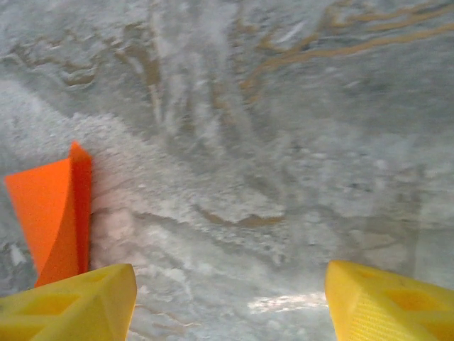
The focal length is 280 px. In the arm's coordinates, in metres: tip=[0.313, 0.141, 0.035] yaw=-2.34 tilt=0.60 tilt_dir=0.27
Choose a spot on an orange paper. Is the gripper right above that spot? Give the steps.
Orange paper: at (50, 195)
Going straight down, the gripper lands at: (257, 251)
Error right in the picture ≈ -0.138 m
Error up in the picture ≈ 0.010 m
Picture right, in the arm's axes = (cos(yaw), sin(yaw)) = (cos(-2.34), sin(-2.34)) = (-0.696, -0.718)
Picture up, in the arm's axes = (-sin(yaw), cos(yaw)) = (0.718, -0.696)
Move = error right × picture right + error up × picture up = -0.138 × (-0.696, -0.718) + 0.010 × (0.718, -0.696) = (0.103, 0.092) m
New position = tip + move = (0.313, 0.141) + (0.103, 0.092) = (0.416, 0.233) m
Distance to move = √(0.103² + 0.092²) = 0.138 m
Lined up (within 0.02 m)? 0.138 ≥ 0.02, so no
